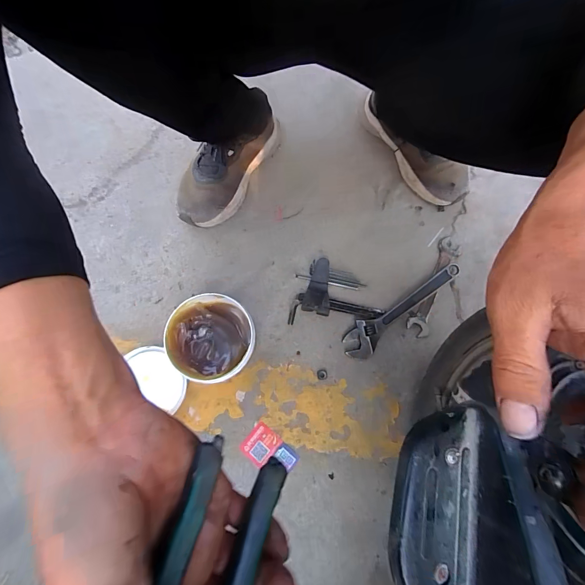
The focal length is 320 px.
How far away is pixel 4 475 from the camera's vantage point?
1.633 feet

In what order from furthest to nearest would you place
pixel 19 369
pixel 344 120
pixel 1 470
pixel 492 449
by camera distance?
pixel 344 120, pixel 1 470, pixel 492 449, pixel 19 369

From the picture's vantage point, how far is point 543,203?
0.171 meters

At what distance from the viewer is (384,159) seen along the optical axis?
25.27 inches

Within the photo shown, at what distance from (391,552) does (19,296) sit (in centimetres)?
32.1

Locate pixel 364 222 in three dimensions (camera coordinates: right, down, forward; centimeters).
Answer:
(13.9, -13.5, 61.0)

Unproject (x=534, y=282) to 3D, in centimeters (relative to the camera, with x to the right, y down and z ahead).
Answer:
(11.5, -0.5, 15.1)

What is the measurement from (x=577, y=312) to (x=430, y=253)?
0.479 m

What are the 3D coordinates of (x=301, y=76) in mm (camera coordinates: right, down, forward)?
(19, -458, 671)

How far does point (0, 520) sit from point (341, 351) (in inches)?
22.85

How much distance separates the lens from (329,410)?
52.1cm

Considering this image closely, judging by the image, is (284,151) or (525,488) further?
(284,151)

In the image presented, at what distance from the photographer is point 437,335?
0.547 meters

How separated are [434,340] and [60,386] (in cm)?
53.2

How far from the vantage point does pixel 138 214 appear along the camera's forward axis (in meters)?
0.605

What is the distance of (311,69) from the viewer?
0.678 metres

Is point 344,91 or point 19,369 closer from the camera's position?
point 19,369

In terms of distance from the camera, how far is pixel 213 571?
0.171 metres

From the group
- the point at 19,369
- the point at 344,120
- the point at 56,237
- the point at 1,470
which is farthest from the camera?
the point at 344,120

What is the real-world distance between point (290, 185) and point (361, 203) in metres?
0.145

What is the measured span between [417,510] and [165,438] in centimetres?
21.9

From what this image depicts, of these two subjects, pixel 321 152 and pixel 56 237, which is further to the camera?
pixel 321 152

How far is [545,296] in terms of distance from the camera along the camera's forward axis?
0.147 meters
